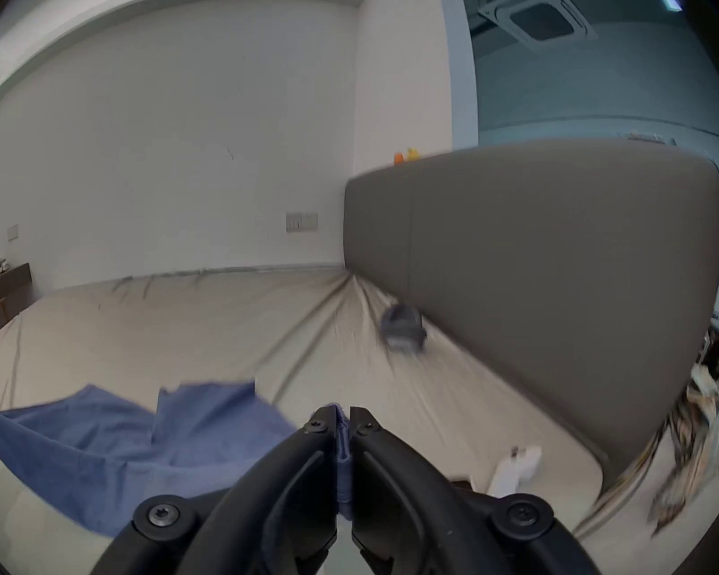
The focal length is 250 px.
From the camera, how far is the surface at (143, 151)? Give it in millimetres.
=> Approximately 912 mm
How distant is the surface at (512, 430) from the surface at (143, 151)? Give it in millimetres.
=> Approximately 1843 mm
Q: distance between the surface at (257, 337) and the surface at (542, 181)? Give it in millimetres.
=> Approximately 718 mm
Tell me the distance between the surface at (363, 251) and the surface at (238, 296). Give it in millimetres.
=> Approximately 592 mm
